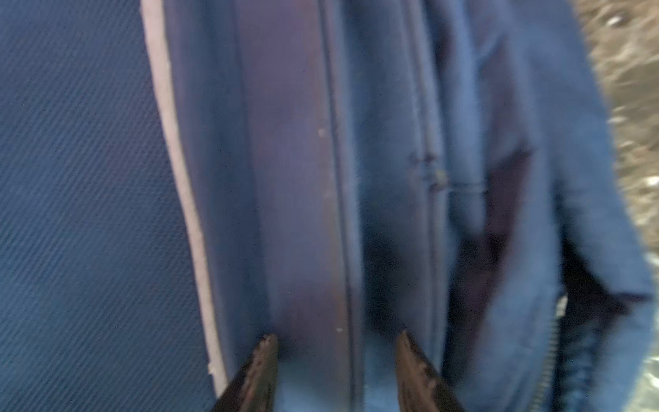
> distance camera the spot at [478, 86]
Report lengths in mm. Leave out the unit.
72
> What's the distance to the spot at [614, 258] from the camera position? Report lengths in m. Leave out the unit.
0.070
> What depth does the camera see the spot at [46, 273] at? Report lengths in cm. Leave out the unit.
9.9
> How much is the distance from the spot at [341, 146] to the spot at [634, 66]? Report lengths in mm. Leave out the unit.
128
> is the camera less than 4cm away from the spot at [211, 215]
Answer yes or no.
no
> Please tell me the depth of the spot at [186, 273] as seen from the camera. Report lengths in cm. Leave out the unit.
9.4
